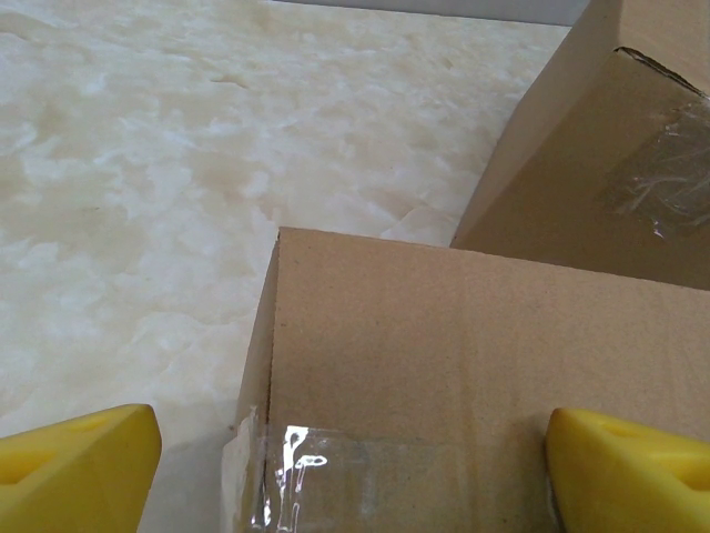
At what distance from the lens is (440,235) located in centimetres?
32.6

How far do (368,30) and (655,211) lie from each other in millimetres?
329

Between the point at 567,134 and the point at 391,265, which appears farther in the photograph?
the point at 567,134

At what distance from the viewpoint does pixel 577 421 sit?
8.3 centimetres

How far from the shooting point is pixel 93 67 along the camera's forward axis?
0.32 m

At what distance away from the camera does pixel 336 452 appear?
8.1 cm

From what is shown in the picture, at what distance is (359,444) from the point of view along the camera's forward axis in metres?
0.08

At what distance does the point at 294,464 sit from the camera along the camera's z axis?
7.8 cm

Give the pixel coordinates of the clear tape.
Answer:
[366,478]

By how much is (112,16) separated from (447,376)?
401mm

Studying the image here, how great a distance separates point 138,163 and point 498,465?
282 millimetres

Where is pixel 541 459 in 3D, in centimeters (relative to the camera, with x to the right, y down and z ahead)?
(4.1, 4.0, 9.1)

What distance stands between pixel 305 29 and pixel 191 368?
0.33 m

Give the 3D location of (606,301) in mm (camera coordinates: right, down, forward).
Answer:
(67, 8, 112)

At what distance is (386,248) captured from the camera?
10.5 centimetres

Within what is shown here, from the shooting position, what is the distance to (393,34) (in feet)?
1.46

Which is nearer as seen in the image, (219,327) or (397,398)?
(397,398)

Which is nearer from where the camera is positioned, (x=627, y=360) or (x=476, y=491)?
(x=476, y=491)
